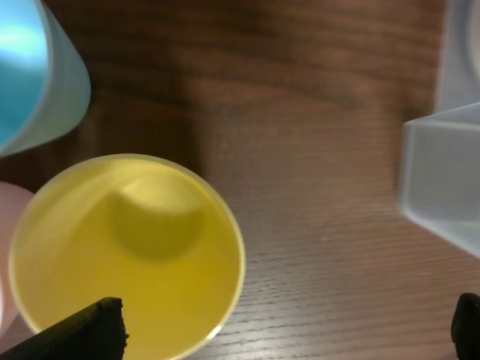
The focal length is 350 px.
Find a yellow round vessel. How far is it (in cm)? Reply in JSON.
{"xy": [126, 235], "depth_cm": 19.3}
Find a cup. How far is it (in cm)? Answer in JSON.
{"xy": [14, 74], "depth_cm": 17.2}
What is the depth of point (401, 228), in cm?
24.0
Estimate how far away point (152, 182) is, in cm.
19.2
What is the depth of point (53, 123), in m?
0.135
